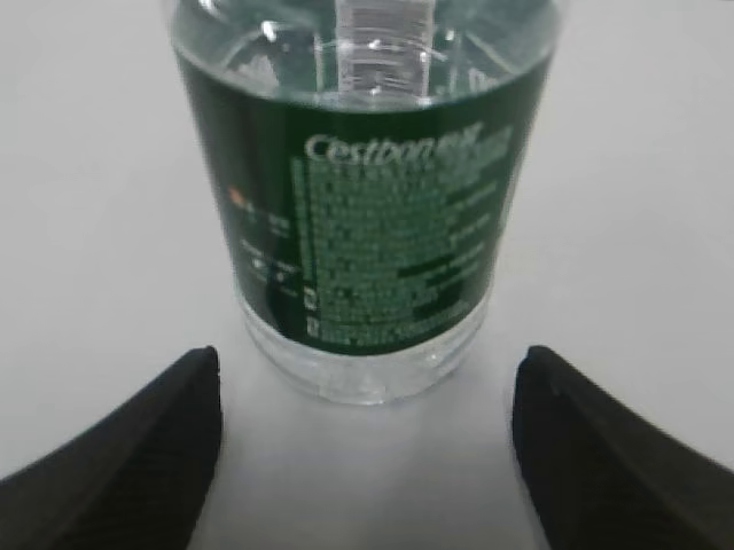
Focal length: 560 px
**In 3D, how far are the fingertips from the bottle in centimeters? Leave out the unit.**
6.6

